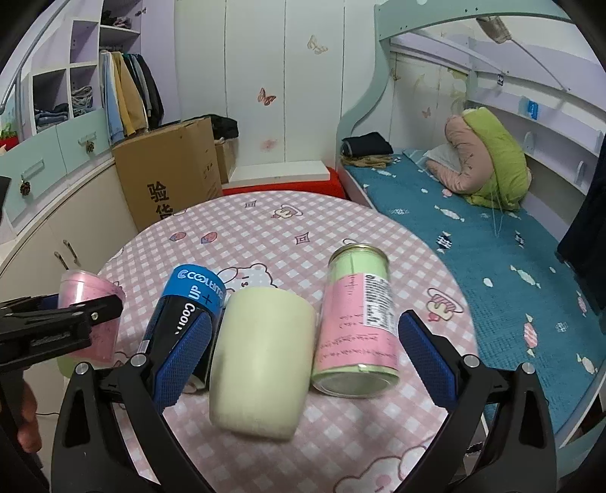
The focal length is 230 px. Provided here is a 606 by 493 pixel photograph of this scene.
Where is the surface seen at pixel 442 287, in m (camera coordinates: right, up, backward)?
(0.180, -0.053, -0.261)

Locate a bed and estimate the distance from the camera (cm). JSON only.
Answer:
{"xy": [492, 246], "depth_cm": 75.5}

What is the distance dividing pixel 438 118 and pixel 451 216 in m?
1.092

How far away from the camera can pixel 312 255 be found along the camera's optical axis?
320 mm

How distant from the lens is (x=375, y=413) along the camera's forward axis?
153mm

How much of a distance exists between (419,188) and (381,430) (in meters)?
1.292

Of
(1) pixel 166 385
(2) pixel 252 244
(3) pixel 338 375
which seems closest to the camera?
(1) pixel 166 385

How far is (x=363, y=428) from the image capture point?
0.472ft

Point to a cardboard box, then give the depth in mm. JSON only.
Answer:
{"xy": [166, 170], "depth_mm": 859}

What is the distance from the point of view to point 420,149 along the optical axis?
1.614 meters

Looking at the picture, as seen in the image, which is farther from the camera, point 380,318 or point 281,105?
point 281,105

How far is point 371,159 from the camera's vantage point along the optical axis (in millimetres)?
1370

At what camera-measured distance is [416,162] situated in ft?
4.923

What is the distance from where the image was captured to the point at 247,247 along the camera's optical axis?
33.8cm

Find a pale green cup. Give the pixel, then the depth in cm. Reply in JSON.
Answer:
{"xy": [261, 360], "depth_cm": 13.3}

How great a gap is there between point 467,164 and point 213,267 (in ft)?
4.493

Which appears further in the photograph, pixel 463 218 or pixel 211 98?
pixel 211 98

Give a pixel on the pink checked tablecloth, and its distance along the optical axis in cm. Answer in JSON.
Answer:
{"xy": [265, 235], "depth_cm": 36.2}

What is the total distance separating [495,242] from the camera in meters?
0.778

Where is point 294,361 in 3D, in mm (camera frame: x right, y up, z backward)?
(-6, -76, -141)

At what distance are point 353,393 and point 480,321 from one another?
587 millimetres
